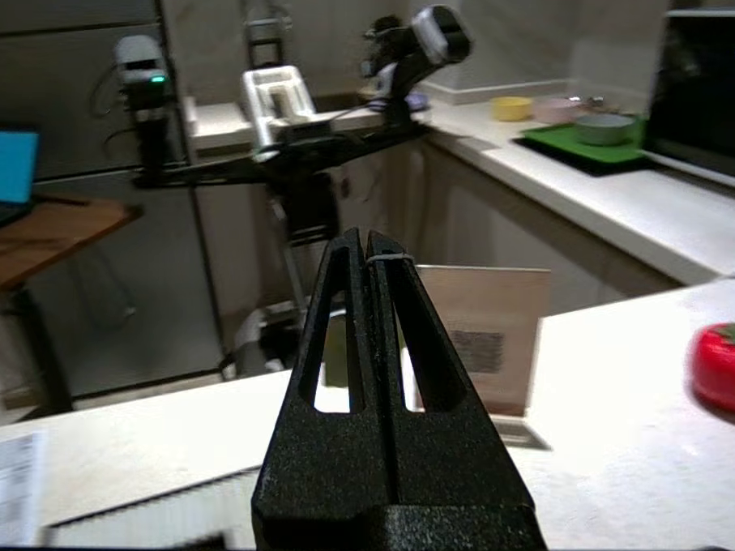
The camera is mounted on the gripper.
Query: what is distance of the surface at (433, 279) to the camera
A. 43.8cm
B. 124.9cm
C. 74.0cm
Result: A.
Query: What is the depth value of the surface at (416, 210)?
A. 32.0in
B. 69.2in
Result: B.
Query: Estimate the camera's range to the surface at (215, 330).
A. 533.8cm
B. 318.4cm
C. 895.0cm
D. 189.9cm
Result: D.
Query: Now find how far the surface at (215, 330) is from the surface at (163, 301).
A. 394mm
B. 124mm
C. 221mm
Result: C.
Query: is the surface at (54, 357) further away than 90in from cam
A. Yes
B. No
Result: B.
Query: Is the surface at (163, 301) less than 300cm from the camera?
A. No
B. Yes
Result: B.
